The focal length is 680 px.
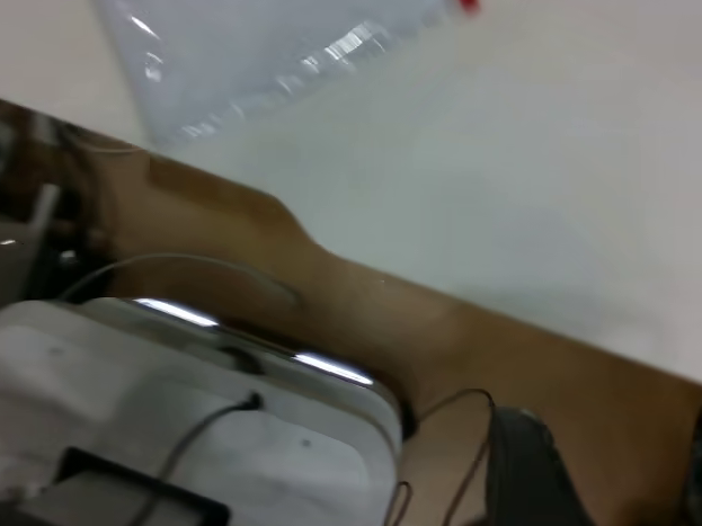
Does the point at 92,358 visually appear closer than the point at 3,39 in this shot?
No

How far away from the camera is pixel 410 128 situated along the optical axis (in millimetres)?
464

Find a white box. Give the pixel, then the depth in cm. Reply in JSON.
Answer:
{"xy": [157, 431], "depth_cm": 74.0}

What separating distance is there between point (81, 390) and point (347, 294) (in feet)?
2.214

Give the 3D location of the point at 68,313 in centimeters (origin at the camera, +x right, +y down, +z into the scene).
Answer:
(-32.1, 5.8, 77.8)

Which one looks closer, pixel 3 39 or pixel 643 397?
pixel 3 39

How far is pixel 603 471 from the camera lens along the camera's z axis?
130.2cm

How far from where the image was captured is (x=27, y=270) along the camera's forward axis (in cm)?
133.1

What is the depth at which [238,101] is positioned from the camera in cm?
47.8

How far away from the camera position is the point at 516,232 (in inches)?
17.93

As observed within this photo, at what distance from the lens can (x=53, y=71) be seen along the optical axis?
19.42 inches

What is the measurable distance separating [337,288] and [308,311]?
0.246 ft

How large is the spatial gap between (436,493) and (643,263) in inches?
39.32

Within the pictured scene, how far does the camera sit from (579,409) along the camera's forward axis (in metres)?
1.304

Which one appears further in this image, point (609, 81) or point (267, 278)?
point (267, 278)

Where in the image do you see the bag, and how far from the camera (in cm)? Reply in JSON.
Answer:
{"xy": [247, 48], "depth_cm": 47.6}

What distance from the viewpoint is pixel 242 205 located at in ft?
4.545

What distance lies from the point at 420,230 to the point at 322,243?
6.8 centimetres

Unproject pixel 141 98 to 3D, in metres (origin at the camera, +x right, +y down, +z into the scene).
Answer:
(-0.148, -0.116, 0.486)
